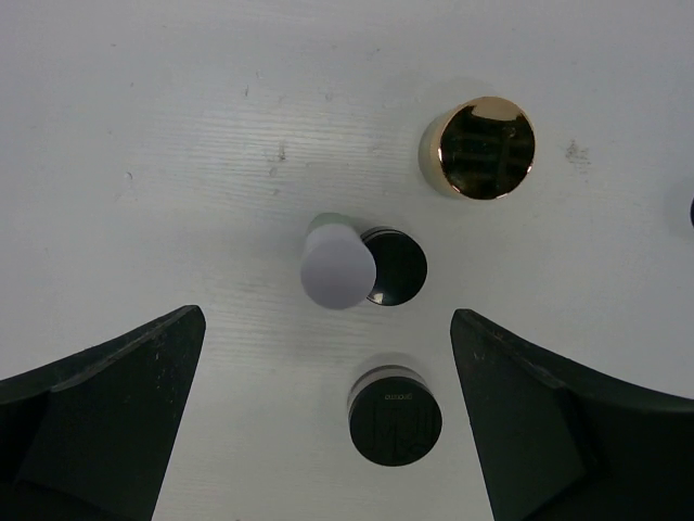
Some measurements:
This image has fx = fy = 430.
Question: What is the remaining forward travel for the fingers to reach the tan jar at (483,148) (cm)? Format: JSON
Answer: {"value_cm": 11.3}

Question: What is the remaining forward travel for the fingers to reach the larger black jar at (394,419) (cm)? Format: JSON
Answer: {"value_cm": 1.8}

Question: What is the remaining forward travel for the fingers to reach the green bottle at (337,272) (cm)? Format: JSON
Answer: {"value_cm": 2.2}

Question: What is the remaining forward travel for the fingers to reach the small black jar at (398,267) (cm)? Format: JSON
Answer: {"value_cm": 7.8}

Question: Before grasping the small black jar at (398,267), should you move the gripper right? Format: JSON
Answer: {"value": true}

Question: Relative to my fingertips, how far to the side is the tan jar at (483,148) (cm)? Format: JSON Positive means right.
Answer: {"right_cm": 8.0}

